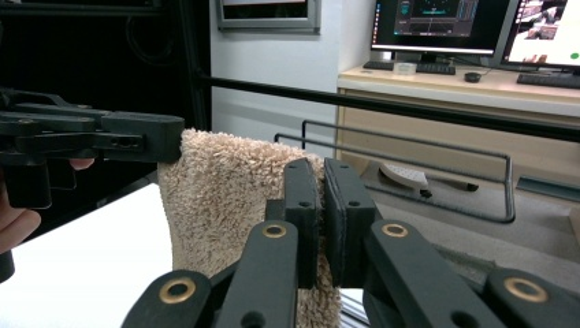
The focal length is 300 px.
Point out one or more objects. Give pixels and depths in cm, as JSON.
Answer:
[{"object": "light wooden desk", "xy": [482, 85], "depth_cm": 117.8}, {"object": "towel", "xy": [226, 198], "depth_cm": 15.7}]

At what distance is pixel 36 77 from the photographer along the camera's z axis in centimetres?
113.5

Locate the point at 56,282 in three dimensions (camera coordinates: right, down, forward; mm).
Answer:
(-359, 183, 455)

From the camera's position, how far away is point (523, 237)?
145.9 cm

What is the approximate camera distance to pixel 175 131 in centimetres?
16.5

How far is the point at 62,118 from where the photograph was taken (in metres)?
0.151

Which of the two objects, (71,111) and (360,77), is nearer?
(71,111)

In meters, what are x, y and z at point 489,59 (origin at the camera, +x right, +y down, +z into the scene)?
(0.967, -0.505, 1.429)

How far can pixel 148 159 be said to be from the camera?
6.43 inches

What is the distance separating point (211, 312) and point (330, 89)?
4.859 feet

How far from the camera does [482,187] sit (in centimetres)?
186.8

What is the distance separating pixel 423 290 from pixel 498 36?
1727 millimetres

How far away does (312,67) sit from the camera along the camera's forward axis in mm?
1471

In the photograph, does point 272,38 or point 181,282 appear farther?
point 272,38

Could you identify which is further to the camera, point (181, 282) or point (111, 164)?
point (111, 164)

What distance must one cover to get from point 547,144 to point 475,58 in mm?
608

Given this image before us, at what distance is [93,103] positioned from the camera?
4.362ft

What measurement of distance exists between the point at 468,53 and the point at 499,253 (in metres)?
0.965
